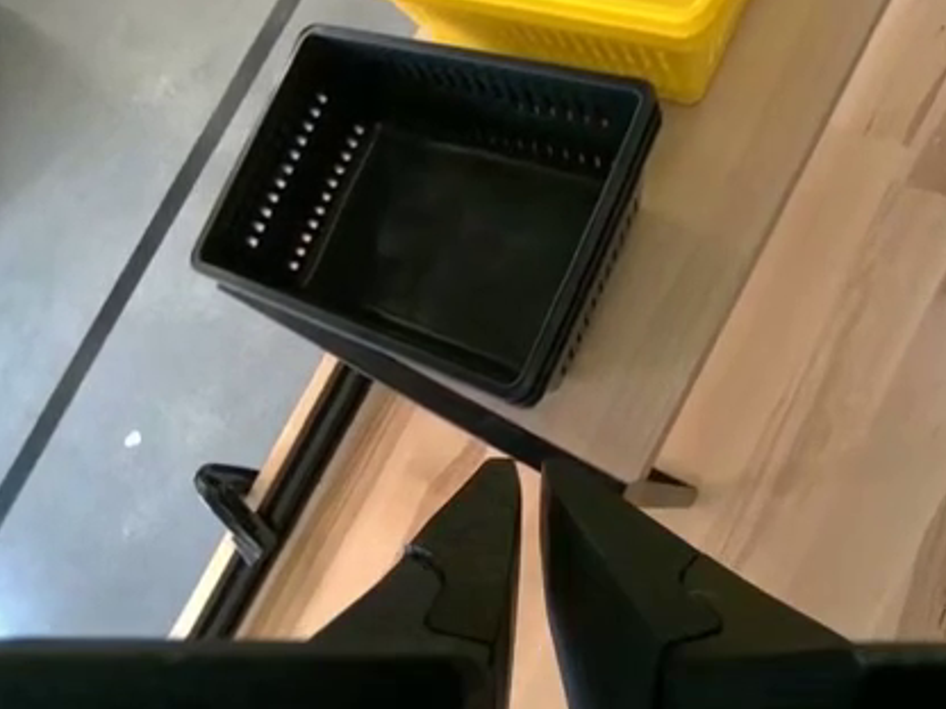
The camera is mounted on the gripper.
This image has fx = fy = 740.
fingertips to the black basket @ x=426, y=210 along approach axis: 0.25 metres
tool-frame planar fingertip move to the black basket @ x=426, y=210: left by 0.03 metres; up by 0.01 metres
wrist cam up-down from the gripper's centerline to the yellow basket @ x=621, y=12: up by 0.09 metres
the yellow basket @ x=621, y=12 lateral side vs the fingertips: right
